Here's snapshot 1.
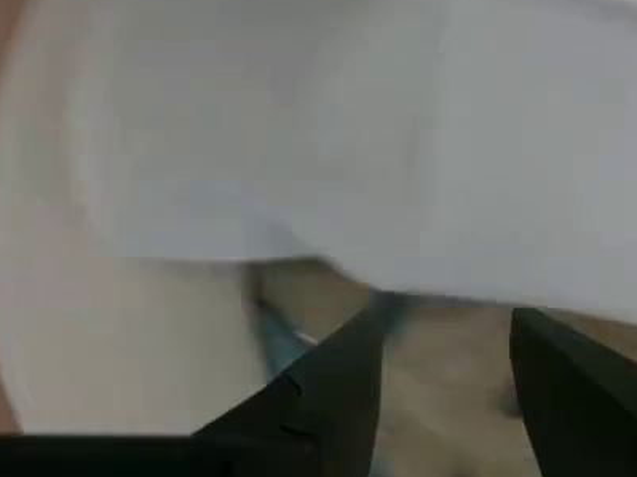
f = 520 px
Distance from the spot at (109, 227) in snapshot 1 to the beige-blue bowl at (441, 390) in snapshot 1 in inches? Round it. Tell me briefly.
Just about 5 inches.
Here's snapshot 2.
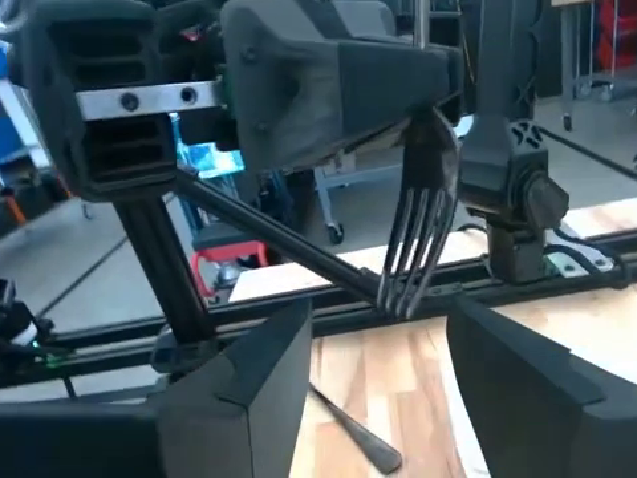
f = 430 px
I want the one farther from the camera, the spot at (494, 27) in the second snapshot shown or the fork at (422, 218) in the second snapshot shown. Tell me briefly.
The spot at (494, 27) in the second snapshot shown is farther.
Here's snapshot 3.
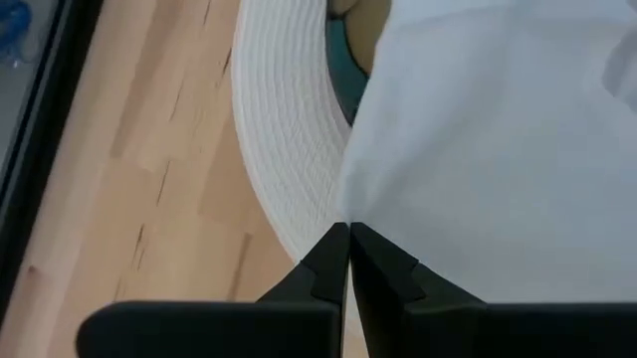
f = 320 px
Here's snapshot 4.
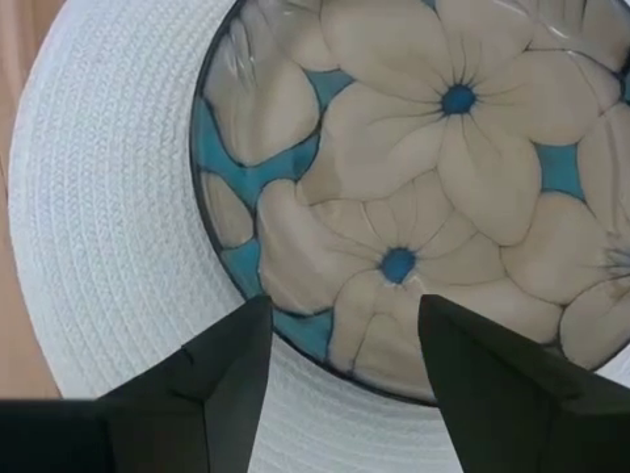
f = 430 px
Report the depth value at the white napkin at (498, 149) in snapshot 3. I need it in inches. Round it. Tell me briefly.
The white napkin at (498, 149) in snapshot 3 sits about 6 inches away.
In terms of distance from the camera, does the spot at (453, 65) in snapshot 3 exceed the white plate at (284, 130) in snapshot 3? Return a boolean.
false
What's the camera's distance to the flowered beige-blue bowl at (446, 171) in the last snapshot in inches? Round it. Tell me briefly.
Close to 8 inches.
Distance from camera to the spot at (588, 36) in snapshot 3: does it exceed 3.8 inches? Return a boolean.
true
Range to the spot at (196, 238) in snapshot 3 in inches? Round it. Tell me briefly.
8 inches, roughly.
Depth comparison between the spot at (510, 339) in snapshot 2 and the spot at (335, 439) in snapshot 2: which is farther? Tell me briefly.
Farther: the spot at (335, 439) in snapshot 2
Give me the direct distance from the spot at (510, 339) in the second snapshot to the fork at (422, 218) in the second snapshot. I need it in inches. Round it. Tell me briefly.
The distance is about 4 inches.
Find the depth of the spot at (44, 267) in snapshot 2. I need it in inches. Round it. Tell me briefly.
Depth: 132 inches.
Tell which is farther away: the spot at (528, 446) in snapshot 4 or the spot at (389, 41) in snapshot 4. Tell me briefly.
The spot at (389, 41) in snapshot 4 is the more distant one.
